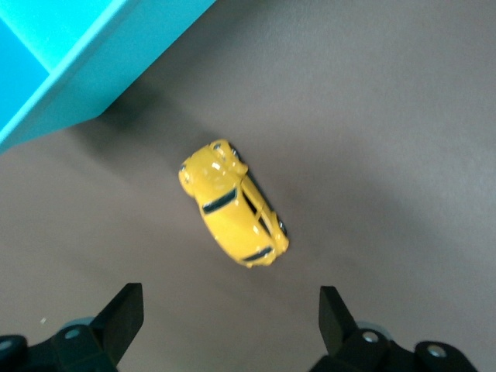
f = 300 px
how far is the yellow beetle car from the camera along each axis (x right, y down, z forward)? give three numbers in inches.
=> (-0.3, 0.8, 8.5)
